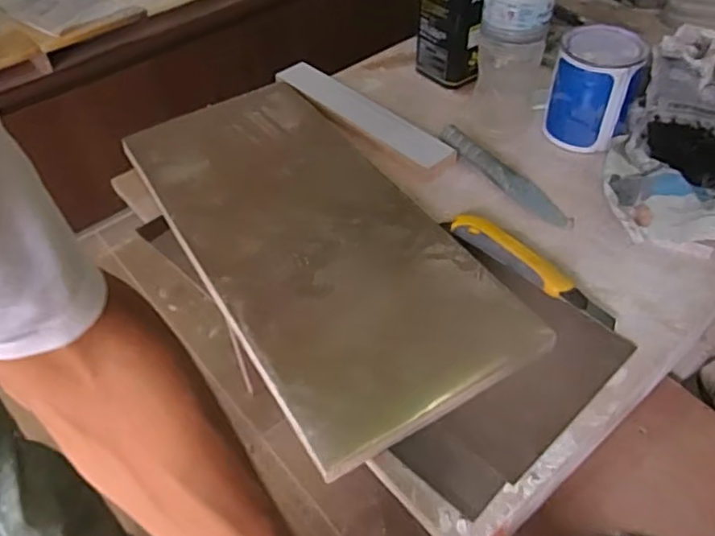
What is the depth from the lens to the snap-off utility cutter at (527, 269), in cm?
63.3
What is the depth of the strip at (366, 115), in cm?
82.6
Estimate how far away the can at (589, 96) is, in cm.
76.5
